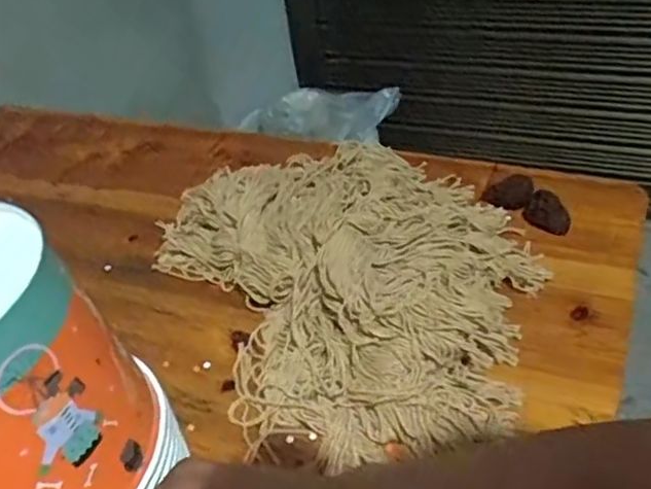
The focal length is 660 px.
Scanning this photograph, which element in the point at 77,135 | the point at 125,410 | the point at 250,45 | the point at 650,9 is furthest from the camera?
the point at 250,45

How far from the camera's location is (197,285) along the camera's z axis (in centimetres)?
58.7

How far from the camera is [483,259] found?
20.50 inches

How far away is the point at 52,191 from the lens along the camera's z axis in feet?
2.418

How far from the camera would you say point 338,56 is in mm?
1686

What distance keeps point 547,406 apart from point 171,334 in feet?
0.976

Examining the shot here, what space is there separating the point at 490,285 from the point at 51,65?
1.342 metres

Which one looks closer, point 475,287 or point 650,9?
point 650,9

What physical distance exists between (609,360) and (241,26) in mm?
1094

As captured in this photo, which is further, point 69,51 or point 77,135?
point 69,51

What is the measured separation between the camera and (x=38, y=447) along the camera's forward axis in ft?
0.983

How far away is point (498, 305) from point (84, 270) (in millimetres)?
382

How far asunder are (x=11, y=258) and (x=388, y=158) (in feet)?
1.293

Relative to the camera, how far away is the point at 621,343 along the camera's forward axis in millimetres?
470

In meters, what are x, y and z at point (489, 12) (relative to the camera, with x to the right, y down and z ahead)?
(0.273, -0.386, 1.087)

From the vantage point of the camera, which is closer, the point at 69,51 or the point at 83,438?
the point at 83,438

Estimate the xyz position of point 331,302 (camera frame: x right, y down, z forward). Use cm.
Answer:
(0.5, 4.3, 48.8)

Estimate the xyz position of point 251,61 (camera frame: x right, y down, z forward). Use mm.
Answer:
(-154, -383, 1382)

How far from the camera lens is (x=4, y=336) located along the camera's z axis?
28.7cm

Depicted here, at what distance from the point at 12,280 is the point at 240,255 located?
0.895 feet

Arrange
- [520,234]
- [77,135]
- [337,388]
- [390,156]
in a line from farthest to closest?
[77,135]
[390,156]
[520,234]
[337,388]

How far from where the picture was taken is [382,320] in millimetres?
464

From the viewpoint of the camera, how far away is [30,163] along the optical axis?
2.730 feet
